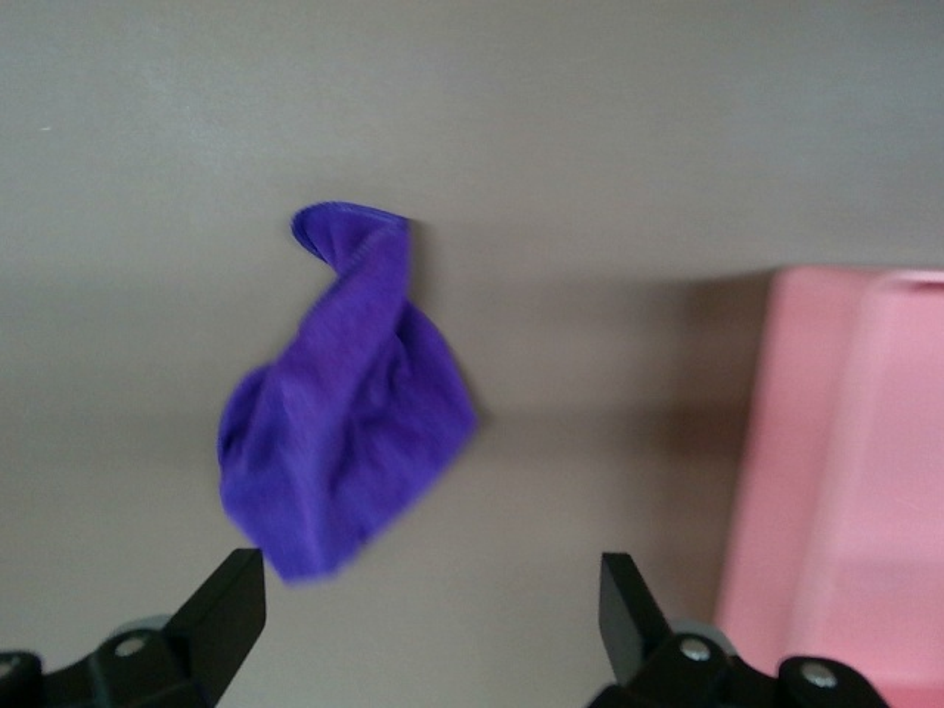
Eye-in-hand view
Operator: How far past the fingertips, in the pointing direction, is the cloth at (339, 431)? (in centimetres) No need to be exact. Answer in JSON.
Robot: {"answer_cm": 17}
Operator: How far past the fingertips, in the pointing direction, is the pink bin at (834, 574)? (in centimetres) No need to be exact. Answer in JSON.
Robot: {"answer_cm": 21}
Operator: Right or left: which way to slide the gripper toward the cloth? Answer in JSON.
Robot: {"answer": "left"}
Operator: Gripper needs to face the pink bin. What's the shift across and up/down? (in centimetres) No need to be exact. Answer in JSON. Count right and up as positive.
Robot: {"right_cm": 26, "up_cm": -12}
